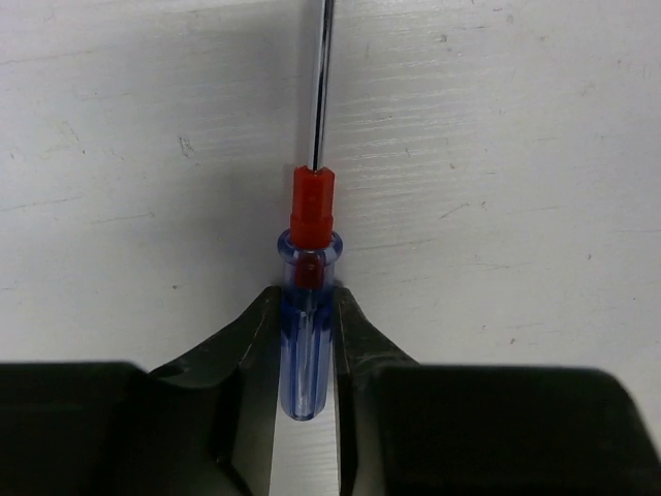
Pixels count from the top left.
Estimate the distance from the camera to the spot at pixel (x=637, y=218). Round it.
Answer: Roughly 15 centimetres.
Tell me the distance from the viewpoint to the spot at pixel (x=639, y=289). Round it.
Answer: Roughly 16 centimetres.
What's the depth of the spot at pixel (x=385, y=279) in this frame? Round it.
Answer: Roughly 15 centimetres.
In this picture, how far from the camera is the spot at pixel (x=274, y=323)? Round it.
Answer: Roughly 11 centimetres.
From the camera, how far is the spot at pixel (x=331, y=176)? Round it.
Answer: Roughly 12 centimetres.
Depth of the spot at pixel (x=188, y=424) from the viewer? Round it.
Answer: Roughly 5 centimetres.
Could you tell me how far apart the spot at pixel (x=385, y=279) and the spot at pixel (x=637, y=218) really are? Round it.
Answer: Roughly 9 centimetres.
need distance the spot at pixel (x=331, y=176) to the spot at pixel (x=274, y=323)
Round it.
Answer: Roughly 5 centimetres.
